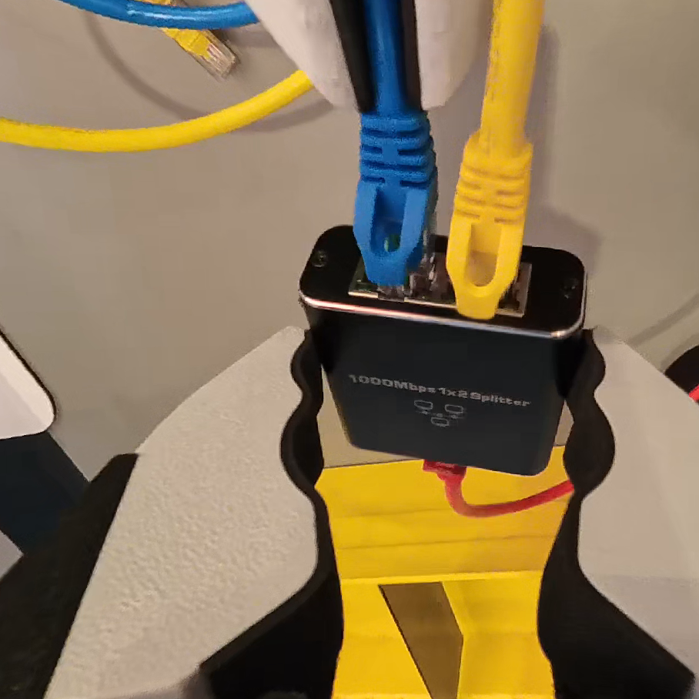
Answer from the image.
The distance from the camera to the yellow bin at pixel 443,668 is 0.42 m.
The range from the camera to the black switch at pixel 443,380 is 0.12 m.
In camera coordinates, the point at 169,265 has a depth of 0.36 m.
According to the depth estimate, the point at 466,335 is 0.11 m from the camera.
